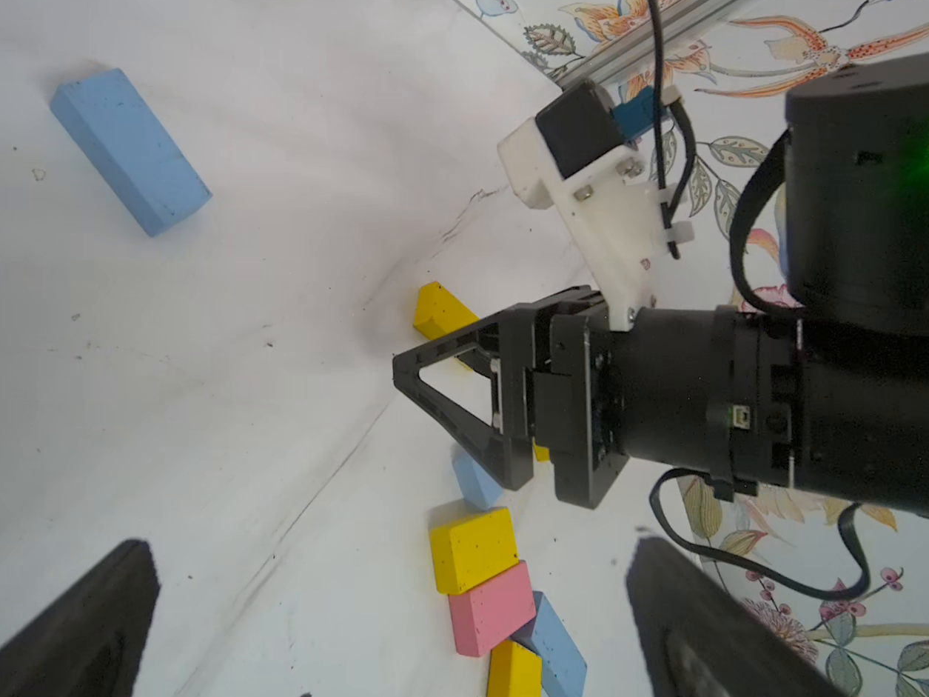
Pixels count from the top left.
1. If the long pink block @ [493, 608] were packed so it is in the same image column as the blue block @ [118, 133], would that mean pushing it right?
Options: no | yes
no
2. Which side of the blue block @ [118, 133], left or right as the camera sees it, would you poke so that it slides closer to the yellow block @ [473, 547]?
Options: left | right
left
